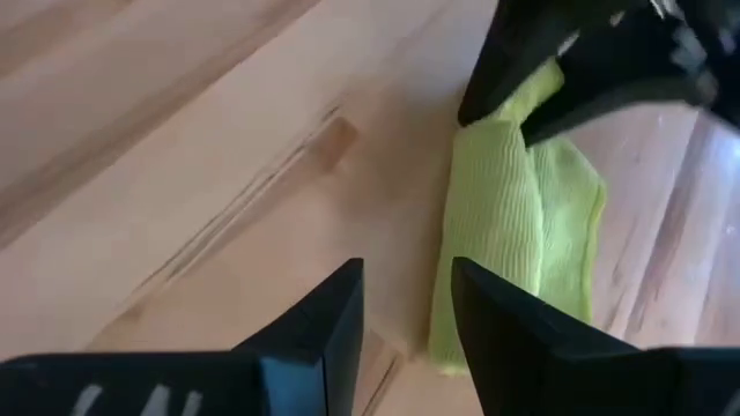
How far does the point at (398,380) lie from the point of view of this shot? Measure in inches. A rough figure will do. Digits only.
6

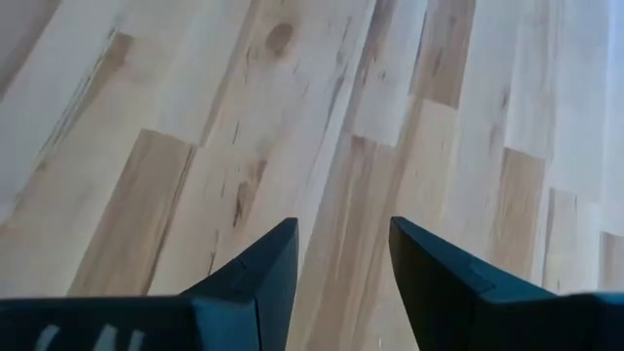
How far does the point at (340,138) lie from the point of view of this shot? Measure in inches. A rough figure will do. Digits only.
9

